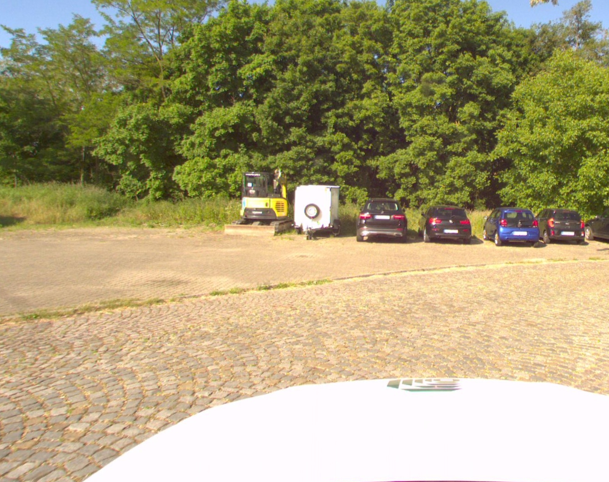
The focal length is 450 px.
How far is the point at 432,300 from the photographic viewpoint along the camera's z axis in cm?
676

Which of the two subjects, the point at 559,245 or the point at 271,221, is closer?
the point at 559,245

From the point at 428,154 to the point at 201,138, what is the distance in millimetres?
14104

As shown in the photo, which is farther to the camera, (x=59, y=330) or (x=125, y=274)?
(x=125, y=274)

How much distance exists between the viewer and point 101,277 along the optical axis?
968cm

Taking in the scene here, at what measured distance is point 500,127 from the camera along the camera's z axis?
29.4m

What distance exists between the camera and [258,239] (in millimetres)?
16693

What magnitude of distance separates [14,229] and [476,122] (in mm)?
23592

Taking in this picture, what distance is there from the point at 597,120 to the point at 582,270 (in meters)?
15.3

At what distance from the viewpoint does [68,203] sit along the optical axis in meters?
23.5

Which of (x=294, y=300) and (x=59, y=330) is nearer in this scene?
(x=59, y=330)

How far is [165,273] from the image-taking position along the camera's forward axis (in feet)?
33.8

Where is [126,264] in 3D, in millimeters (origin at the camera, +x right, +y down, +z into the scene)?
(-3796, 471, 11460)

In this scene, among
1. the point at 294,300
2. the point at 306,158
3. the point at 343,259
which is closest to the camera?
the point at 294,300

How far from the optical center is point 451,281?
27.9ft

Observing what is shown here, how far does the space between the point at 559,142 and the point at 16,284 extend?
2325 centimetres

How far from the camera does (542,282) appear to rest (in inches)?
319

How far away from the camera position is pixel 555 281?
8224mm

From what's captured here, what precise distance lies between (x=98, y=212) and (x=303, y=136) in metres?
11.4

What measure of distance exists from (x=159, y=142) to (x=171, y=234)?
14436mm

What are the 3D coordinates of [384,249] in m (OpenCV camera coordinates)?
(2.60, 0.28, 13.99)

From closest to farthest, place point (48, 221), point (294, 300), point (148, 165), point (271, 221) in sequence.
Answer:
point (294, 300) → point (271, 221) → point (48, 221) → point (148, 165)

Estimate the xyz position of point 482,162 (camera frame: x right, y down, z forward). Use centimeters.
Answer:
(1211, -524, 2831)
